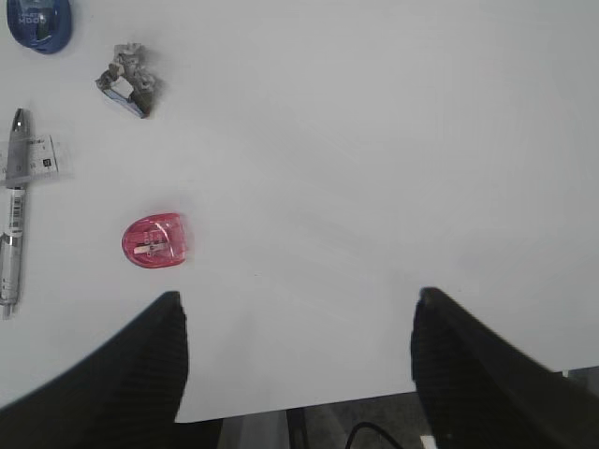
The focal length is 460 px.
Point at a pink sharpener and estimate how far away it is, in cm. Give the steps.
Position in the image: (156, 241)
Edges: (121, 245), (184, 238)
Size in the image = √((184 - 121)² + (245 - 238)²) = 63 px
Actual size ≈ 4.2 cm
Distance from the camera = focal length × actual size / size in the image = 460 × 4.2 / 63 = 30.7 cm
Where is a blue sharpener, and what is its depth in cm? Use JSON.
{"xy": [39, 23], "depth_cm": 30.4}
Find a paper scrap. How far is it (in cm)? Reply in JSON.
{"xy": [129, 79], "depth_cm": 30.5}
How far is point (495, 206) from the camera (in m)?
0.337
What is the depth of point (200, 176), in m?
0.332
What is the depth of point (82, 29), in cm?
32.2
